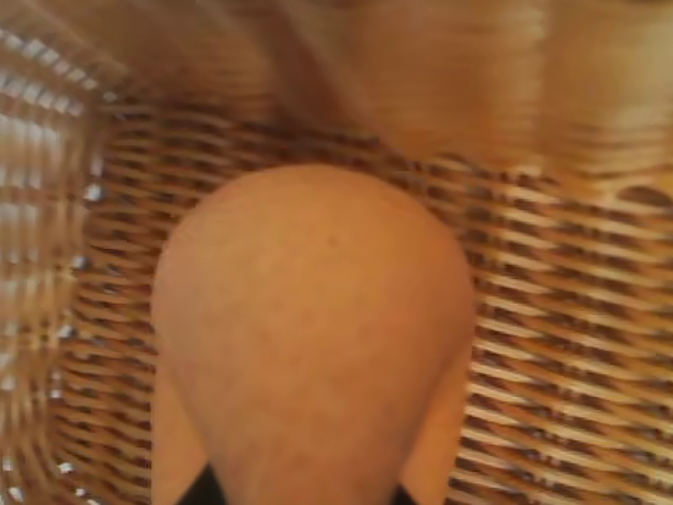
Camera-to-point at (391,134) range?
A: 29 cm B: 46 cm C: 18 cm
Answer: C
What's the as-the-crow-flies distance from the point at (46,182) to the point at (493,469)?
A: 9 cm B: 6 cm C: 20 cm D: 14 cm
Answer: D
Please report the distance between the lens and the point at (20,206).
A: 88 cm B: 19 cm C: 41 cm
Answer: B
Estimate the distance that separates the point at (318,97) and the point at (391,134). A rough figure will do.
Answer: 2 cm
